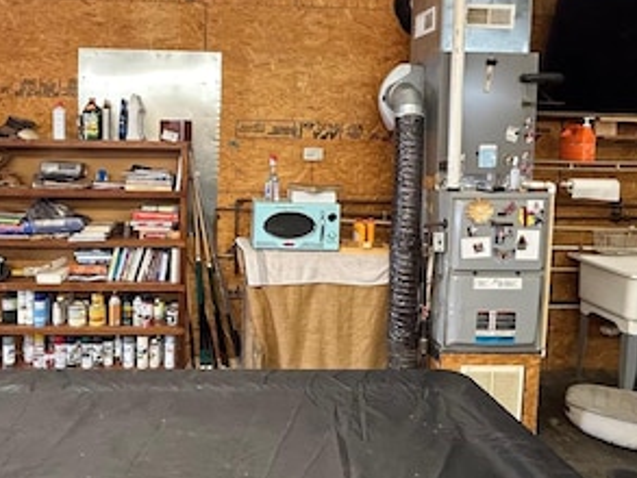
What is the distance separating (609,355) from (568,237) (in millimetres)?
896

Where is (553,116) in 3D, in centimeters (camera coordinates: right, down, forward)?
(151, -82, 460)

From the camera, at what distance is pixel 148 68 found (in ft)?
13.5

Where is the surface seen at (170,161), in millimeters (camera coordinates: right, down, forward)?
(-927, -485, 4104)

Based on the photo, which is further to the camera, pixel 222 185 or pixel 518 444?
pixel 222 185

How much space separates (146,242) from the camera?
3.89m

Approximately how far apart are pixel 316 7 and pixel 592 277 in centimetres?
240

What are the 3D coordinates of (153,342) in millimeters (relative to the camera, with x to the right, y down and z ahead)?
(-1012, 616, 4073)

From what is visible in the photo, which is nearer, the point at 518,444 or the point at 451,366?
the point at 518,444

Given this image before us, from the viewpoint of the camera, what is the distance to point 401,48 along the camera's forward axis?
4.40m

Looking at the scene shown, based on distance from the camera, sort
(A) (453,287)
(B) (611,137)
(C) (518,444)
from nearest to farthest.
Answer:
(C) (518,444) → (A) (453,287) → (B) (611,137)

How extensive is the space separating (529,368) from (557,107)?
1694mm

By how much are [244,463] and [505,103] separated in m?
2.76

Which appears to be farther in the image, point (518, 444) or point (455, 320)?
point (455, 320)

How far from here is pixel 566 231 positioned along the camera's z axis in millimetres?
4738

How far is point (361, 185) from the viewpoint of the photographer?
450 centimetres

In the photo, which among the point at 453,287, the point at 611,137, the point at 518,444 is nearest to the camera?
the point at 518,444

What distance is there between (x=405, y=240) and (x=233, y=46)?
164 cm

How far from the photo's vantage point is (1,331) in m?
3.83

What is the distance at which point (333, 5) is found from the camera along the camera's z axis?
169 inches

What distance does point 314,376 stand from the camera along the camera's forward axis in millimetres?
2180

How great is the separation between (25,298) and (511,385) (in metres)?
2.76

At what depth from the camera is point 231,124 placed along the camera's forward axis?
4.28m
